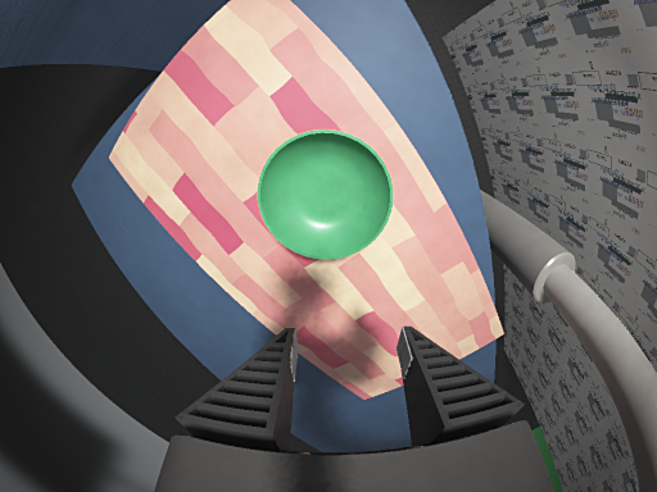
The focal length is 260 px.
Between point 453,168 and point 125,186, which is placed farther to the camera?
point 125,186

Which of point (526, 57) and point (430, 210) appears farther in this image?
point (526, 57)

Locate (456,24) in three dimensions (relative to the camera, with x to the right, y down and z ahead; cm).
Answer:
(45.0, -78.0, 58.8)

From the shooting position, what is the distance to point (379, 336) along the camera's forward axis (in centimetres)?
34.8

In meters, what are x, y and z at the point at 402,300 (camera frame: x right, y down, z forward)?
(0.095, 0.070, 0.316)

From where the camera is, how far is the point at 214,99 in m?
0.214

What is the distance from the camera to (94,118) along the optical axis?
0.761 metres

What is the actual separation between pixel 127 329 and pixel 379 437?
6.040ft

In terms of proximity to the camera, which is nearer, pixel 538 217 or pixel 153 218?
pixel 153 218

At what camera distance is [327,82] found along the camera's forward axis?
8.11 inches

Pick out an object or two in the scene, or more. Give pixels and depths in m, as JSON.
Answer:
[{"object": "bowl", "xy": [325, 194], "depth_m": 0.254}]

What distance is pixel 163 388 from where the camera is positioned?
179.8 centimetres

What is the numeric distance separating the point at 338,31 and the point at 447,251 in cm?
26.4

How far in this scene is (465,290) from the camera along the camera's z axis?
1.002 feet

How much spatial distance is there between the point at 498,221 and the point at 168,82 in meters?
0.533

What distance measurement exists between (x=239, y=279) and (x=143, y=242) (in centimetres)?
15.6

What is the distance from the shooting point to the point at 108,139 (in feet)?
0.750

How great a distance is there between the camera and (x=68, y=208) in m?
0.985
